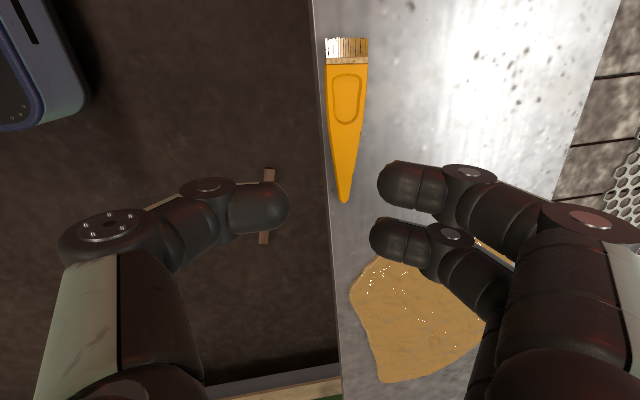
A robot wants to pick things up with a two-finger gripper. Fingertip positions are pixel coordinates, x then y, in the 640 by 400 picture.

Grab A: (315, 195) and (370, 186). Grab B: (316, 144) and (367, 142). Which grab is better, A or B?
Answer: B

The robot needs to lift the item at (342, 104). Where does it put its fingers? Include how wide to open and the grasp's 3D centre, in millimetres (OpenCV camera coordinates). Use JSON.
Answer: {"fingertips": [[313, 130], [374, 127]], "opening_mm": 53, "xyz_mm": [21, -61, 239]}

